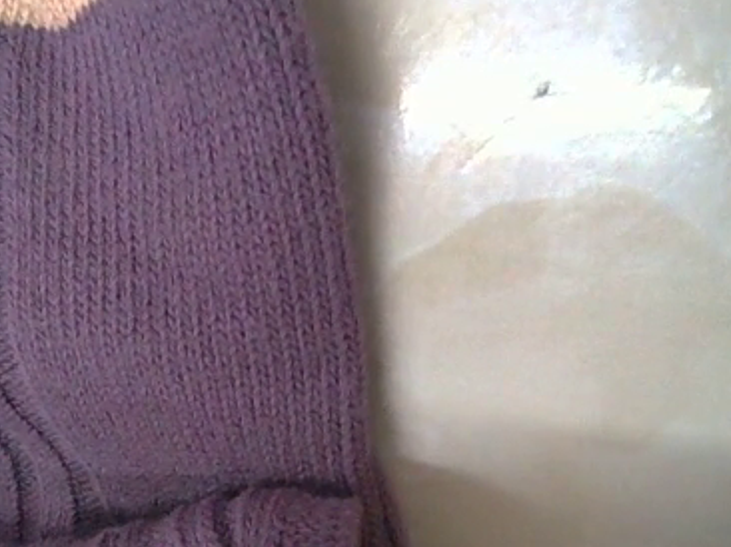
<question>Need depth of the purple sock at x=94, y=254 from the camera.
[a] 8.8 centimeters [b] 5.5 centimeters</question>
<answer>a</answer>
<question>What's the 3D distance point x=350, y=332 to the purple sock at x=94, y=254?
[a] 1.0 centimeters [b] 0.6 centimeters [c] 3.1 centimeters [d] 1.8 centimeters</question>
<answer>c</answer>
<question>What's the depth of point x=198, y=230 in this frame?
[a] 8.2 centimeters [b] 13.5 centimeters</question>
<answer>a</answer>
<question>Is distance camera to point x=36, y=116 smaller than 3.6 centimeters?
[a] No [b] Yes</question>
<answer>a</answer>
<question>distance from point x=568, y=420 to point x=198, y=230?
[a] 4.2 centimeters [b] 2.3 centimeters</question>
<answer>a</answer>
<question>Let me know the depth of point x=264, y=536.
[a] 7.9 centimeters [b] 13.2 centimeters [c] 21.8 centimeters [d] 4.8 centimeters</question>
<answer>a</answer>
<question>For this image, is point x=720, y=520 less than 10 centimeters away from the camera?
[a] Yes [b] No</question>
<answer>a</answer>
